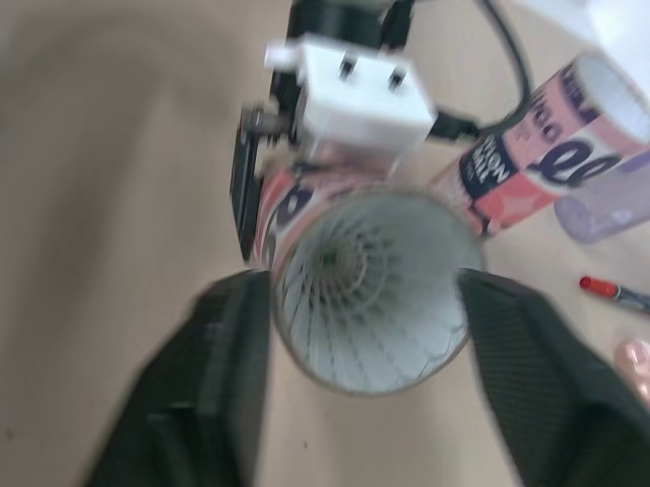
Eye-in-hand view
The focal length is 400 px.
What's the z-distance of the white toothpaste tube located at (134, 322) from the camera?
not found

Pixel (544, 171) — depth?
~0.234 metres

